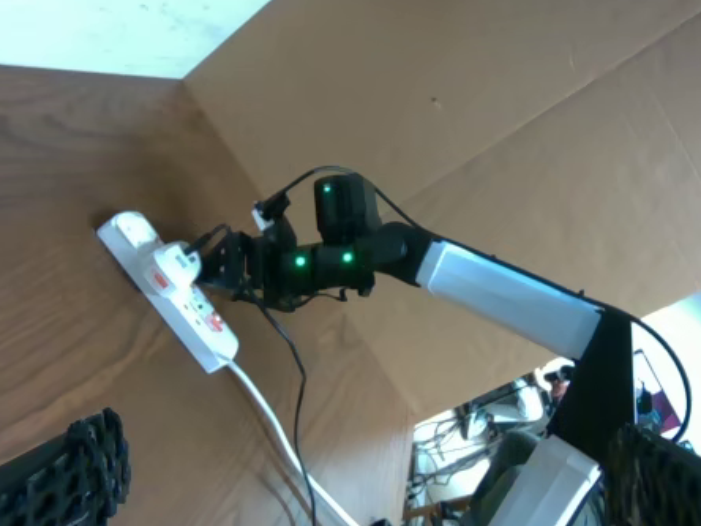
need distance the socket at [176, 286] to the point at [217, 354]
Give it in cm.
Roughly 9.4 cm.
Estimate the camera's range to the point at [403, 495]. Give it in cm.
Close to 85.0 cm.
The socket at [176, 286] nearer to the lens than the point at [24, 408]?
no
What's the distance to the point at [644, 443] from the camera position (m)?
Around 0.085 m.
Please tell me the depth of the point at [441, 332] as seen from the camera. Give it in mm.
That's 990 mm.
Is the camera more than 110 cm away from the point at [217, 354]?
no
